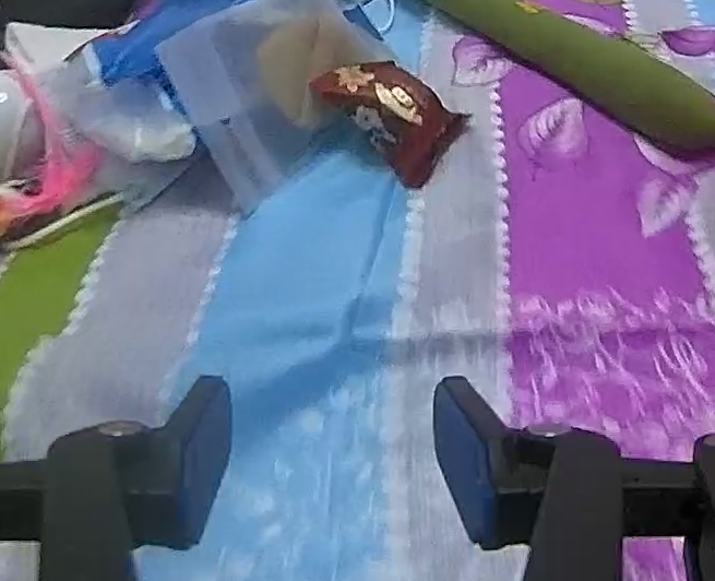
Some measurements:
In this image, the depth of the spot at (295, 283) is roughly 0.309 m.
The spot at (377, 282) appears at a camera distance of 0.298 m.
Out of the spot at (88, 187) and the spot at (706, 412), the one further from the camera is the spot at (88, 187).
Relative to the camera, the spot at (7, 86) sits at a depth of 0.360 m.
